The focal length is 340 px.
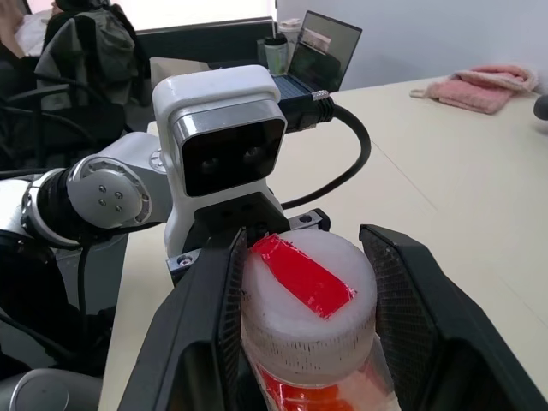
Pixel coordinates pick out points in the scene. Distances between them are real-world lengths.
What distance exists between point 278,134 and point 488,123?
0.59 meters

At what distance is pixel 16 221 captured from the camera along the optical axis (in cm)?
26.7

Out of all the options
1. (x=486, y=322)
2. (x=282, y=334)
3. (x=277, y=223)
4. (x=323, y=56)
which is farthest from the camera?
(x=323, y=56)

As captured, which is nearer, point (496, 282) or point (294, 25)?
point (496, 282)

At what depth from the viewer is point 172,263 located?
148 mm

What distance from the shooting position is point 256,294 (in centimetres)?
8.8

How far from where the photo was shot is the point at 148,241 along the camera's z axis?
402 mm

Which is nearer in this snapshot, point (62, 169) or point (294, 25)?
point (62, 169)

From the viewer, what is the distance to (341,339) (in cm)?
8.1

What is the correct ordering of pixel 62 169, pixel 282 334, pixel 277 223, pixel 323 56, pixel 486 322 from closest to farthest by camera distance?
1. pixel 486 322
2. pixel 282 334
3. pixel 277 223
4. pixel 62 169
5. pixel 323 56

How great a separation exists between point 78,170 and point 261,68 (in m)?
0.17

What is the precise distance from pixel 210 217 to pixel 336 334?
91mm

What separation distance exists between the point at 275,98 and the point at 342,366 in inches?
3.59

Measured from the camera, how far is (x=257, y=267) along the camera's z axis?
0.09m

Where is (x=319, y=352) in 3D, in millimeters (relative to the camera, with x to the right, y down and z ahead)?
(12, 35, 81)

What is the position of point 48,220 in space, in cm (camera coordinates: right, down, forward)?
(-17.1, 1.1, 25.9)

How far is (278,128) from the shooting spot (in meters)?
0.12

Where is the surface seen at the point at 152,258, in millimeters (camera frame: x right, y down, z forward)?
(-131, 59, 382)

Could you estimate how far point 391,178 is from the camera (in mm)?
470

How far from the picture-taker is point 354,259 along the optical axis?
0.09 meters

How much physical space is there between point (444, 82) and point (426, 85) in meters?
0.05

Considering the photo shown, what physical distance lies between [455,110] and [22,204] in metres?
0.67

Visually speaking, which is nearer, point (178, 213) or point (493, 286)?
point (178, 213)
